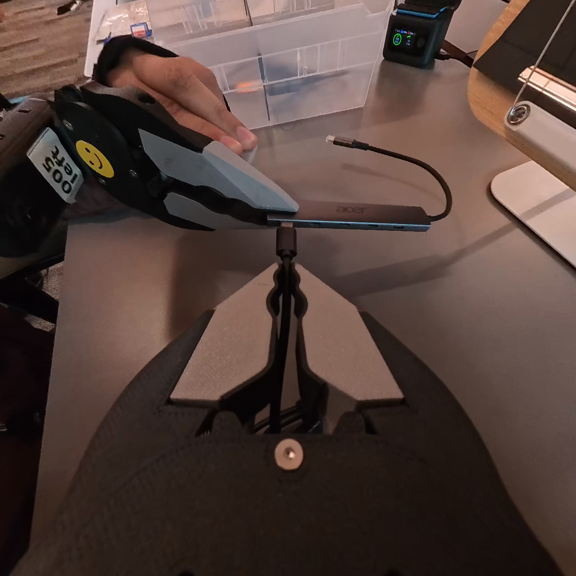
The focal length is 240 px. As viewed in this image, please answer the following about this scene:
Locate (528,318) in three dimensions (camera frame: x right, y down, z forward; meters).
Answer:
(0.191, 0.024, 0.192)

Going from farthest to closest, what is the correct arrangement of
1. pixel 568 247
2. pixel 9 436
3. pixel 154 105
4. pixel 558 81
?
pixel 9 436 → pixel 568 247 → pixel 558 81 → pixel 154 105

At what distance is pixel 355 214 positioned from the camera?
168 millimetres

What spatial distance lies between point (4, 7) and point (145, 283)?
6127mm

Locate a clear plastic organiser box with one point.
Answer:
[296, 62]

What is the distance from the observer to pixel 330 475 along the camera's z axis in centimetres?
4.7

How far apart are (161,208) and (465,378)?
26.4cm

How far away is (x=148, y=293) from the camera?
0.775 feet

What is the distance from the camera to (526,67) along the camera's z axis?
0.165 metres

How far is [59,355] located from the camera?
21.6 cm

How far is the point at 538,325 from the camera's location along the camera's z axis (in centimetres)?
18.9

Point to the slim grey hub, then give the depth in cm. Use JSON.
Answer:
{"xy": [358, 216], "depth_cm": 16.8}

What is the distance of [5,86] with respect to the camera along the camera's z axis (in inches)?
88.41

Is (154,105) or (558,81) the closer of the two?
(154,105)

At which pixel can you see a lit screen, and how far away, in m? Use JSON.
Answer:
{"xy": [405, 40], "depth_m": 0.347}

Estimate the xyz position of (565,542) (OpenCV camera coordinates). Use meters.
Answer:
(0.157, 0.144, 0.137)

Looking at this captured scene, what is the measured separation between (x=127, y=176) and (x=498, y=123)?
278 millimetres

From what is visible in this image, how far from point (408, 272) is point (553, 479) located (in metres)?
0.159

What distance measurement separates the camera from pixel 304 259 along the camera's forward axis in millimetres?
236
